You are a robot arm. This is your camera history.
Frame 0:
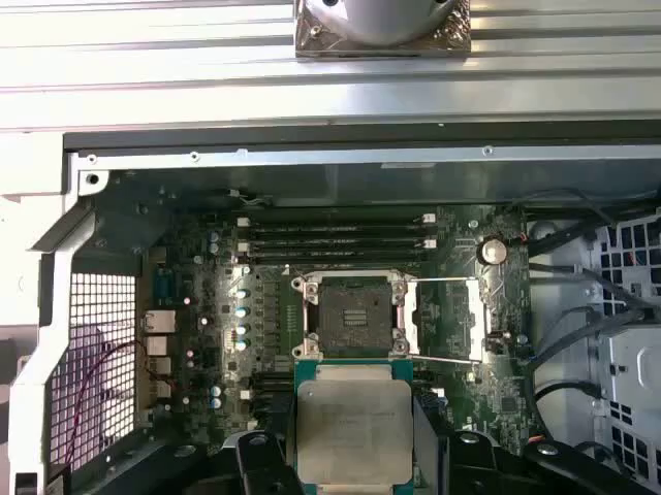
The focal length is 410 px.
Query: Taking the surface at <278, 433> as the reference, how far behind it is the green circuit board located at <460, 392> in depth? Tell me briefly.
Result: 0.203 meters behind.
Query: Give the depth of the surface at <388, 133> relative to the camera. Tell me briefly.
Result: The depth is 0.192 meters.
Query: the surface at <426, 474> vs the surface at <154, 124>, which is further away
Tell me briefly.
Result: It would be the surface at <154, 124>.
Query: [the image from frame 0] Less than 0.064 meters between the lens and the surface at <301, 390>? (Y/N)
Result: N
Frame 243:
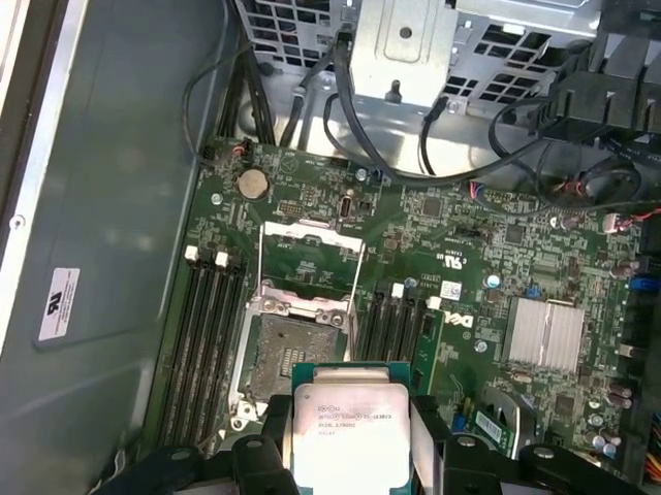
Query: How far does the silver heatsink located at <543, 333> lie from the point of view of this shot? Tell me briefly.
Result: Roughly 0.261 meters from the viewpoint.
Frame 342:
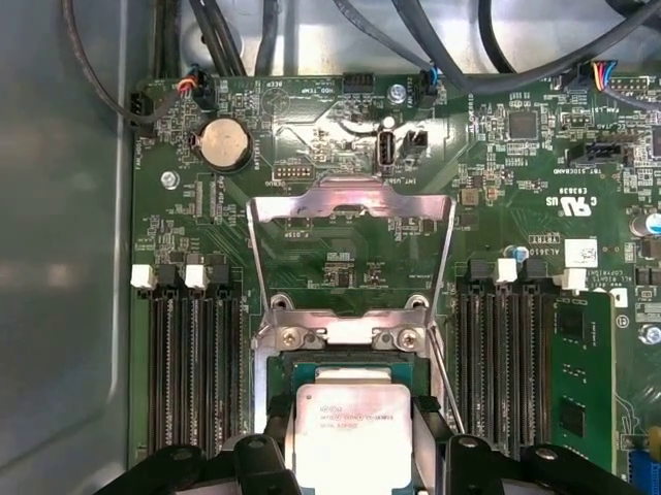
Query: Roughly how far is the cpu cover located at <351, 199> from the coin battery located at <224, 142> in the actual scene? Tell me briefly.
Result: Around 0.056 meters.
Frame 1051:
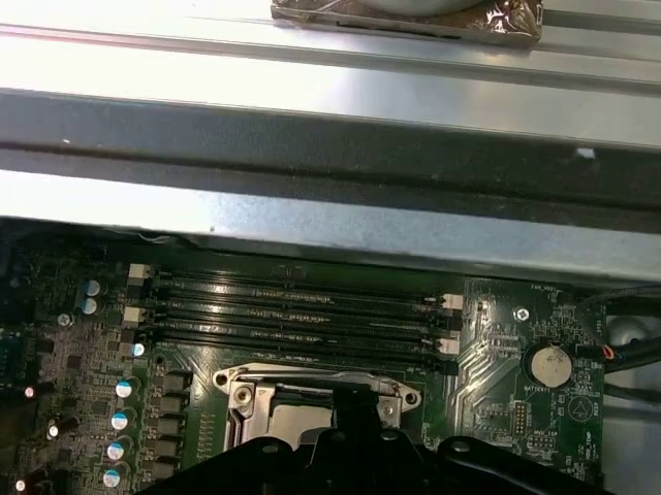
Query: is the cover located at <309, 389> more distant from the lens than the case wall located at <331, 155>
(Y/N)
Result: Y
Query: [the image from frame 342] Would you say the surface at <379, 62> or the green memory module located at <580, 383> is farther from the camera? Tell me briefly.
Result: My answer is the surface at <379, 62>.
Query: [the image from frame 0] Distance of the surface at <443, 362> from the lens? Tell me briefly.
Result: About 0.329 meters from the camera.
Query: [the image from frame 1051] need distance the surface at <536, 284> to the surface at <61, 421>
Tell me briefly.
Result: Around 0.243 meters.
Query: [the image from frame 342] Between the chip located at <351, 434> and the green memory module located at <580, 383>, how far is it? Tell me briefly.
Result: Best guess: 0.083 meters.
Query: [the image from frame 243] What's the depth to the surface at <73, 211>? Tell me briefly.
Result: Roughly 0.163 meters from the viewpoint.
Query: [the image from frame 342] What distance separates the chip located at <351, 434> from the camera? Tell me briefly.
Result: The chip located at <351, 434> sits about 0.152 meters away.
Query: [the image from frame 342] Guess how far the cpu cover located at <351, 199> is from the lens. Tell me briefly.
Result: Around 0.167 meters.
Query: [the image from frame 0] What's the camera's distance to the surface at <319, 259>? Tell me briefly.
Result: Maybe 0.337 meters.
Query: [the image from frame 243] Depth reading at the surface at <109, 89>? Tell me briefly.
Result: Approximately 0.169 meters.
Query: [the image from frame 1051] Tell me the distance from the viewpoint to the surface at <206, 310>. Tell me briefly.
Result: 0.203 meters from the camera.
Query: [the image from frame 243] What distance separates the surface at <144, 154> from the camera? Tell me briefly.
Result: Depth: 0.213 meters.
